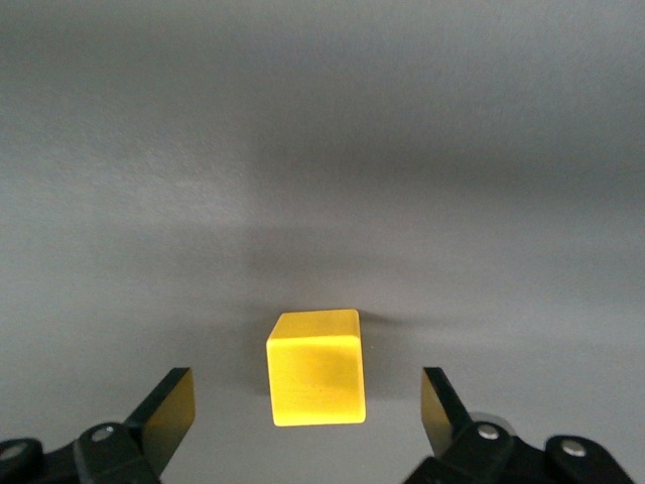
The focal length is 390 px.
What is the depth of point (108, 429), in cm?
10.8
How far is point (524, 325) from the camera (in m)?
0.240
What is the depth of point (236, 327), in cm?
24.9
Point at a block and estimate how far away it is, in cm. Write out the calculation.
Position in the image: (313, 367)
Endpoints: (268, 372), (363, 365)
Size in pixels = sqrt((363 - 268)**2 + (372 - 365)**2) = 95 px
Real size ~ 4.8 cm
Depth = focal length * real size / size in pixels = 390 * 4.8 / 95 = 19.7 cm
